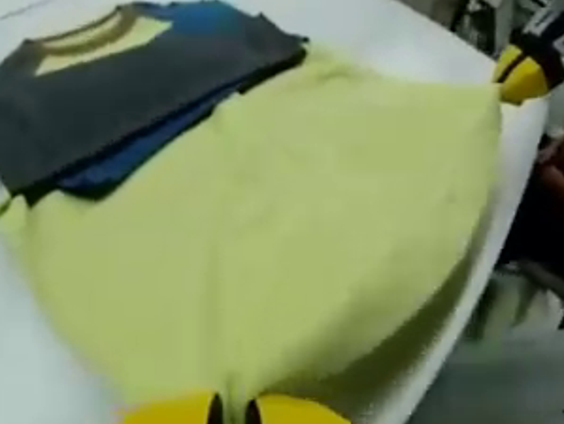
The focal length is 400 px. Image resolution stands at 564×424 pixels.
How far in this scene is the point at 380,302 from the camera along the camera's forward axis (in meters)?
0.161

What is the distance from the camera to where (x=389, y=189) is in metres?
0.229

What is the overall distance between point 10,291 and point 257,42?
1.026 feet

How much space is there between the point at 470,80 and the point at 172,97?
404 millimetres

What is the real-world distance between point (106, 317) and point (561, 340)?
25.6 cm

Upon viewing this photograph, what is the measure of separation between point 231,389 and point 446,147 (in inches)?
8.54

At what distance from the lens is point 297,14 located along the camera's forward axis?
477 mm

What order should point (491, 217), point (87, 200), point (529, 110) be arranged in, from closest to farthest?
point (87, 200), point (491, 217), point (529, 110)

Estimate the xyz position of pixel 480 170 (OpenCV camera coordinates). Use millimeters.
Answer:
(135, -28, 248)

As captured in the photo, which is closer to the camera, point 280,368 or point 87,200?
point 280,368

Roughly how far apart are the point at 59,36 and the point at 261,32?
0.697 feet

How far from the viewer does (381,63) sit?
44.2 cm

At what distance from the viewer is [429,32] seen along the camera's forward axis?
551mm

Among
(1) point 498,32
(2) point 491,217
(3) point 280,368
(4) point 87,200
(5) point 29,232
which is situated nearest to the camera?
(3) point 280,368

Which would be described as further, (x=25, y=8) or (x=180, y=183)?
(x=25, y=8)

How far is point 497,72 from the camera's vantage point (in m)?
0.297

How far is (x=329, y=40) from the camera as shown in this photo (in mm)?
446

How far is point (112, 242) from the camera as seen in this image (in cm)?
20.9

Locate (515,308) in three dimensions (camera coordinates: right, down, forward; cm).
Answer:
(80.5, 31.3, 116.9)

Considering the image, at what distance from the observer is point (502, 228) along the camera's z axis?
32.0cm

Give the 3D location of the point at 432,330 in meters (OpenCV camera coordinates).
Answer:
(0.101, 0.076, 0.243)

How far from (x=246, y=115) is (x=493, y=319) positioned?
119.8 centimetres

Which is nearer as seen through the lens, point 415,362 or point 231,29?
point 415,362
